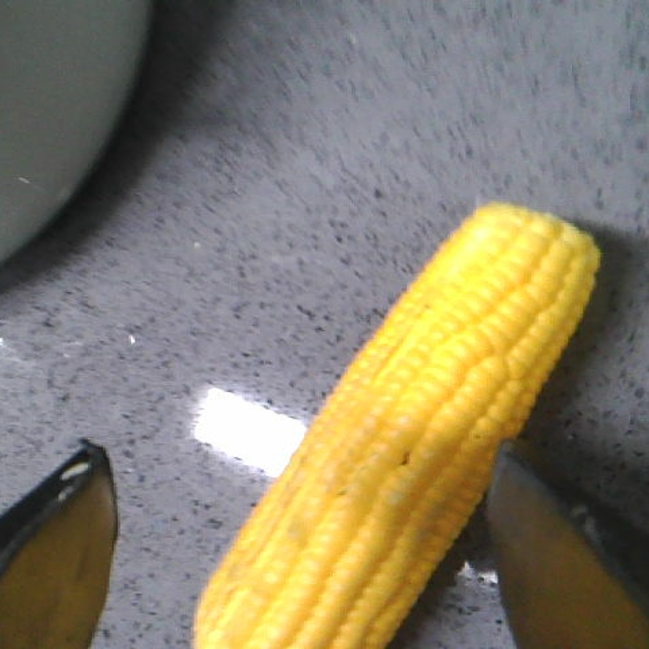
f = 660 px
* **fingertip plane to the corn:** 34 millimeters
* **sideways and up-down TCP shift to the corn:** 9 millimeters right and 43 millimeters down
